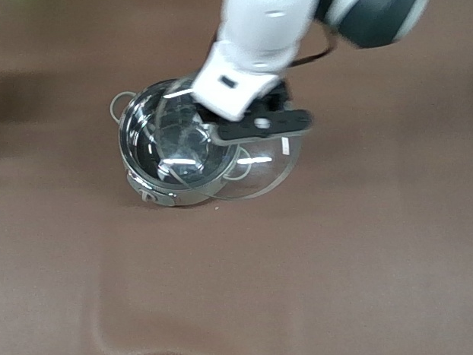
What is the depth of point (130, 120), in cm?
100.5
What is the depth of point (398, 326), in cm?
97.7
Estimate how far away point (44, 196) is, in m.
1.08
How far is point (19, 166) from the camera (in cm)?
111.0
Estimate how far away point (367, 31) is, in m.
0.50
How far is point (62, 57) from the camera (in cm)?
119.9
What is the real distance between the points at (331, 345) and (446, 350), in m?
0.22
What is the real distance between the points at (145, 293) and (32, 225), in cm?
28.0
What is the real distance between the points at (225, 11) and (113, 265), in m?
0.68
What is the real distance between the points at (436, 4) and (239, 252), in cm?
78.5
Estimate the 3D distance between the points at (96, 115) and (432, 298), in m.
0.79
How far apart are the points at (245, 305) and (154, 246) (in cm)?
21.5
